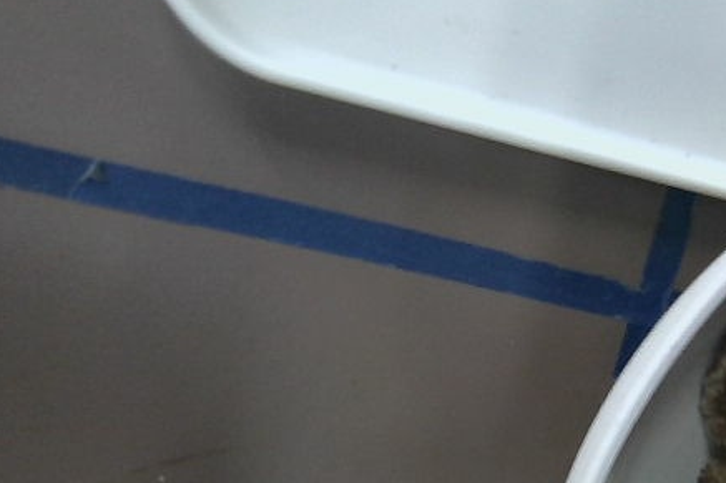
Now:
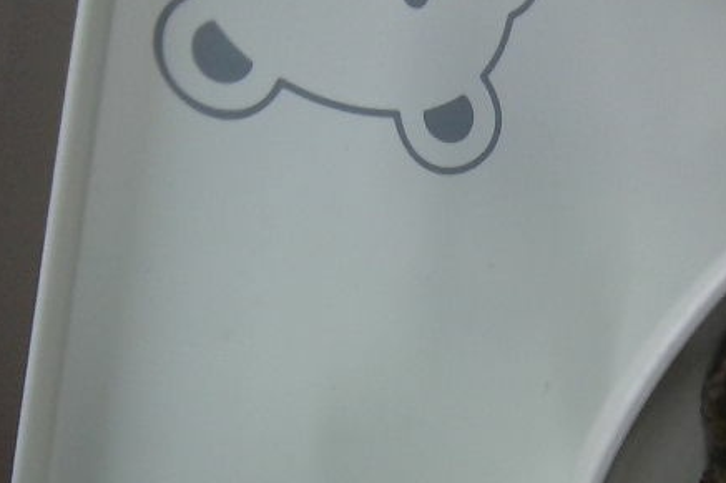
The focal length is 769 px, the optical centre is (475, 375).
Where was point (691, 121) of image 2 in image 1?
out of view
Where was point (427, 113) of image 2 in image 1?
out of view
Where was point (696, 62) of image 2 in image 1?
out of view
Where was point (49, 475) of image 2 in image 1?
out of view
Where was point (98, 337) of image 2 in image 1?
out of view
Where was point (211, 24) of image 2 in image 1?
out of view
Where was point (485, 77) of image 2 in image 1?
out of view
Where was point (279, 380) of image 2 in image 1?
out of view
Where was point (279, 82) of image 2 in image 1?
out of view
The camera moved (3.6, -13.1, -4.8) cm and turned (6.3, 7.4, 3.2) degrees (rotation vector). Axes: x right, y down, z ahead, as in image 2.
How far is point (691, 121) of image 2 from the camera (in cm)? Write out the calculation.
Match in image 1: out of view, so can't triangulate
Depth: about 27.8 cm
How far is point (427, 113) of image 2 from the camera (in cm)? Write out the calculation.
Match in image 1: out of view, so can't triangulate
Depth: about 24.3 cm
